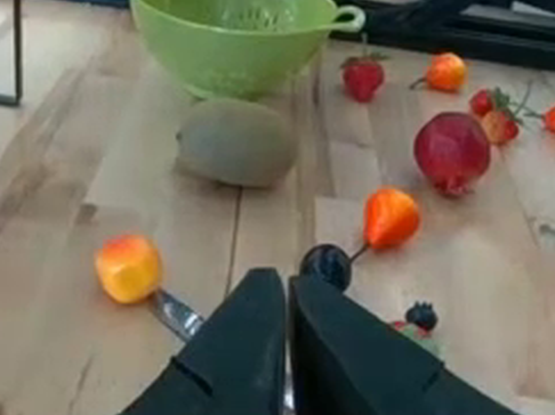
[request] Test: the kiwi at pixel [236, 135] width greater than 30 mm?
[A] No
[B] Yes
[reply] [B] Yes
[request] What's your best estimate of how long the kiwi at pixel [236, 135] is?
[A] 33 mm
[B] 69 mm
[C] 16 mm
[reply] [B] 69 mm
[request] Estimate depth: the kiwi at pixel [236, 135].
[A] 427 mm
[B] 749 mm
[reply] [A] 427 mm
